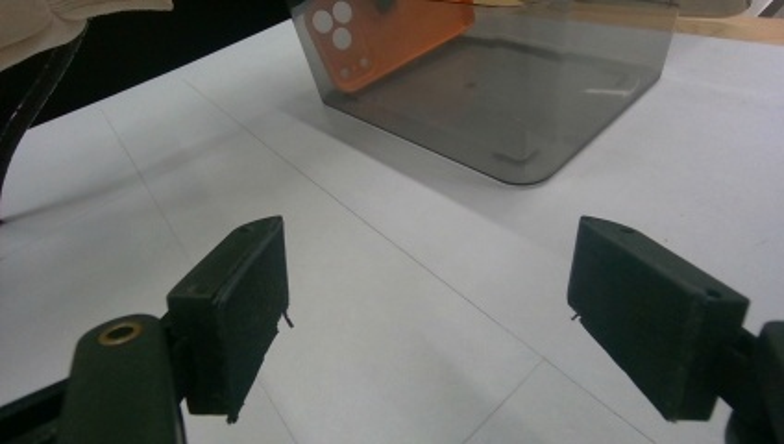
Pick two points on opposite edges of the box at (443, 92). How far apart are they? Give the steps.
Actual span ≈ 23.7 cm
Edge pixels: (320, 92), (642, 92)
Apparent span = 642 - 320 = 322 px
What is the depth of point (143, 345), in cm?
5.9
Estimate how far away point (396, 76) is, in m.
0.25
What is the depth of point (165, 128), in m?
0.38
